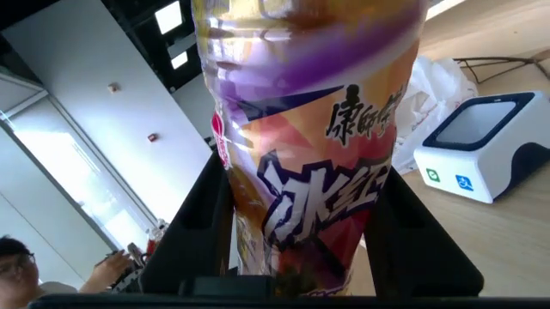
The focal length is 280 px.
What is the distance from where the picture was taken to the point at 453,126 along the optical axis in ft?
1.088

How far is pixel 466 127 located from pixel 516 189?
0.253ft

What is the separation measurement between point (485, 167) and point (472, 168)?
11mm

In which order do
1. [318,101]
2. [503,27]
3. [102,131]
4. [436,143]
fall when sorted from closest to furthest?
[318,101] → [436,143] → [503,27] → [102,131]

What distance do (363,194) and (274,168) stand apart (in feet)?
0.093

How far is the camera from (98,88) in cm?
294.1

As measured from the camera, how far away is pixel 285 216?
81mm

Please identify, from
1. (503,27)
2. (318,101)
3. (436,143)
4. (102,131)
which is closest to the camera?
(318,101)

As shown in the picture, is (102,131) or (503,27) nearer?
(503,27)

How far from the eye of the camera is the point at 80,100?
2.973 meters

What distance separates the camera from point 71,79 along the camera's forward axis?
9.658 feet

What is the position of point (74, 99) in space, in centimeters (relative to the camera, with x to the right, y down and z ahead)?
(-207.7, -60.0, 296.8)

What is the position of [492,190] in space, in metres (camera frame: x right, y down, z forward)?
(0.211, 0.033, 0.271)

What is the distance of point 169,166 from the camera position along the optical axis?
319.6cm

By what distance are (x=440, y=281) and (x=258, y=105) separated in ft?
0.192

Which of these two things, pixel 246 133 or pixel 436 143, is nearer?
pixel 246 133

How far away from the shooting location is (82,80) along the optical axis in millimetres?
2958

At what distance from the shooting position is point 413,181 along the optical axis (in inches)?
15.48

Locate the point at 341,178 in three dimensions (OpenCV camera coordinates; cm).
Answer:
(1.8, 0.6, 7.4)

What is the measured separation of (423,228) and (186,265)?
0.209 feet

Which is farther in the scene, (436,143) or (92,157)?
(92,157)

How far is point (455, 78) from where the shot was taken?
447 mm

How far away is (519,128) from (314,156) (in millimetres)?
300
